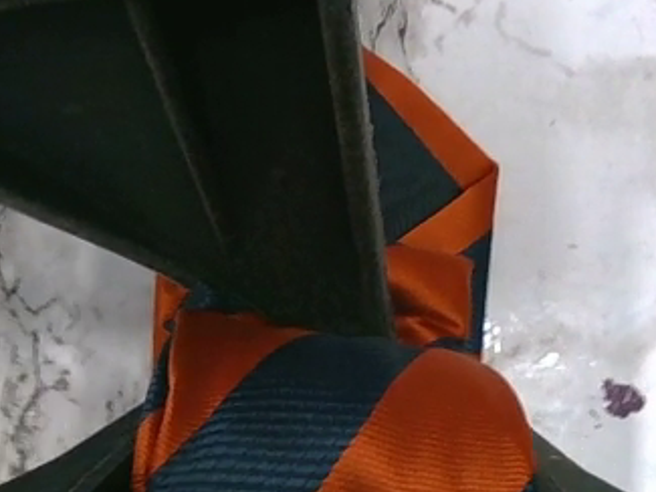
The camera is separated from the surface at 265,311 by 5.1 in.
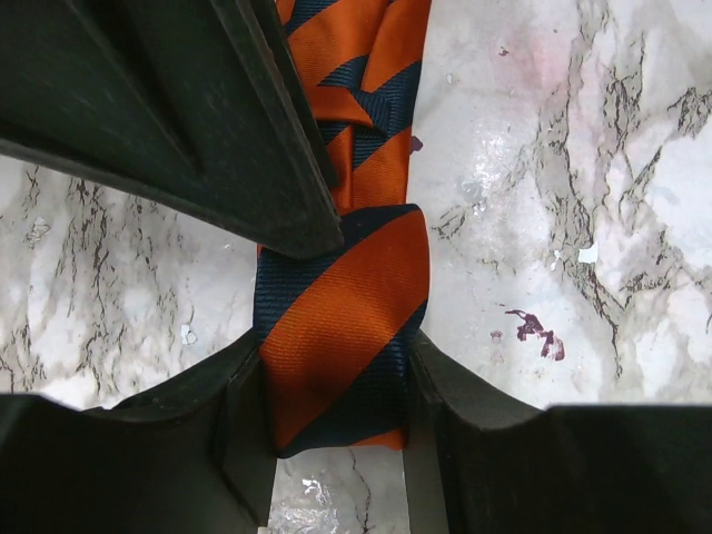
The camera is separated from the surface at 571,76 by 6.3 in.
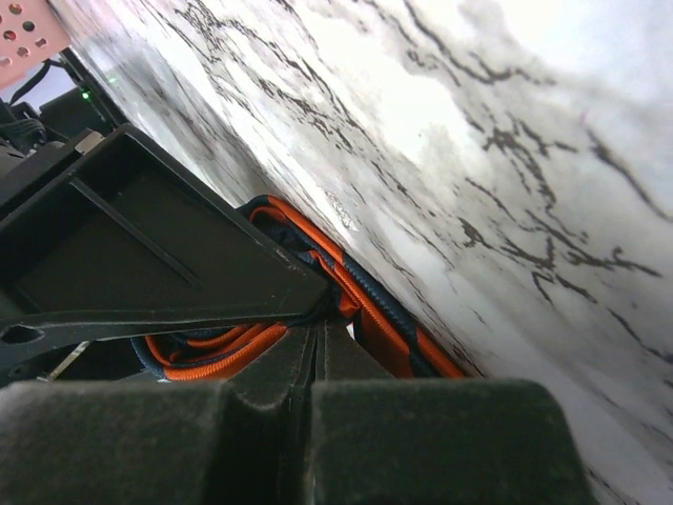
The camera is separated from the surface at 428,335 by 4.1 in.
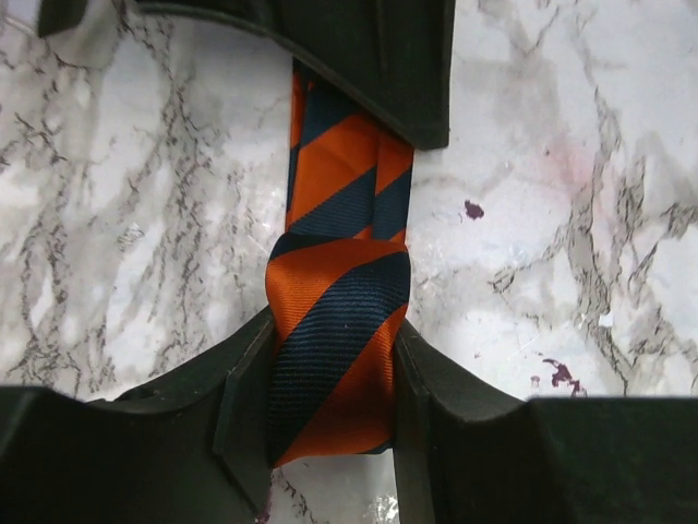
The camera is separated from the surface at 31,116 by 6.6 in.
